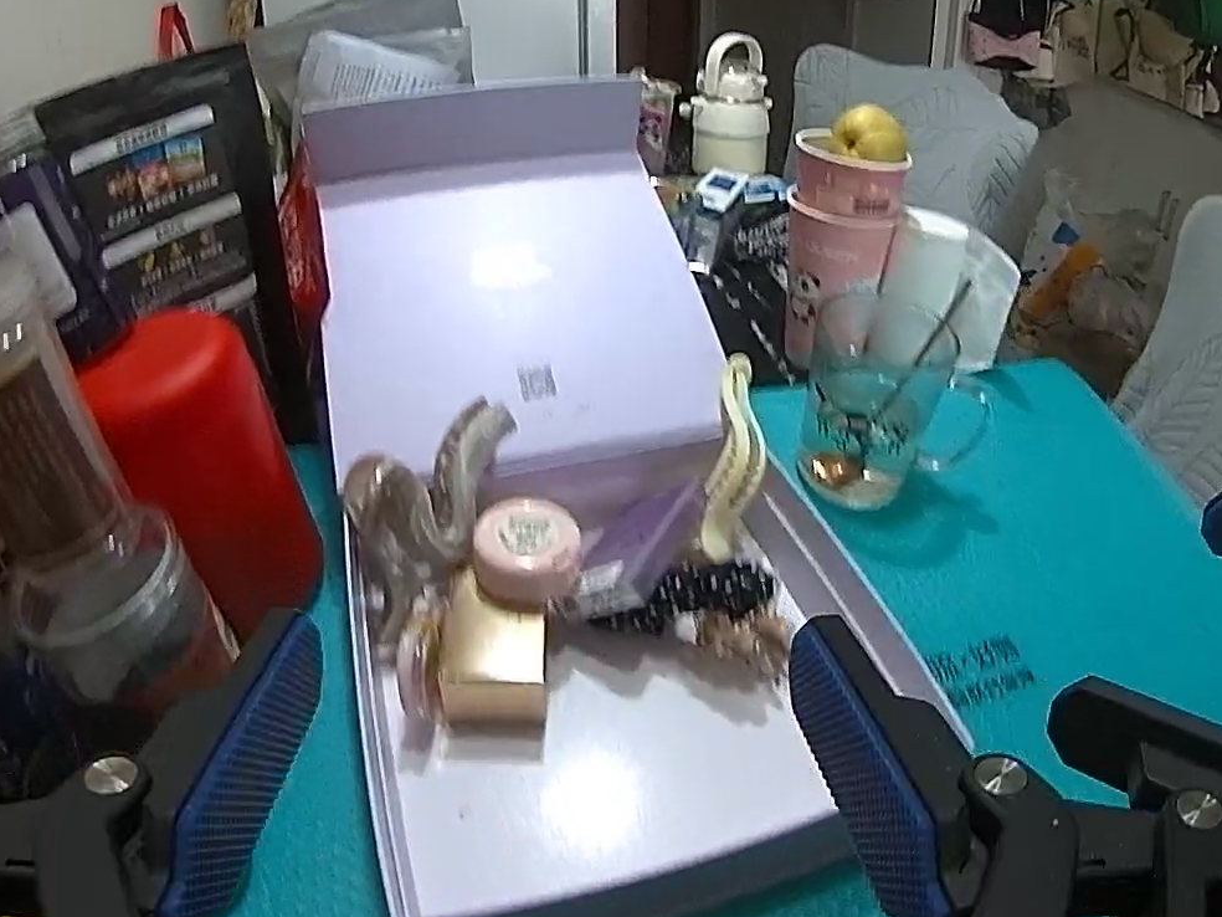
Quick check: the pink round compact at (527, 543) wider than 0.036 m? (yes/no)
Yes.

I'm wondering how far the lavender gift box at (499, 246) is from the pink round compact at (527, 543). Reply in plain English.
Best guess: 0.199 m.

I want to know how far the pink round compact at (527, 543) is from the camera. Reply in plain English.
It's about 0.334 m away.

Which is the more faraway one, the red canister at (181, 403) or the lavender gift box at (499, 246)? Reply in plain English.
The lavender gift box is more distant.

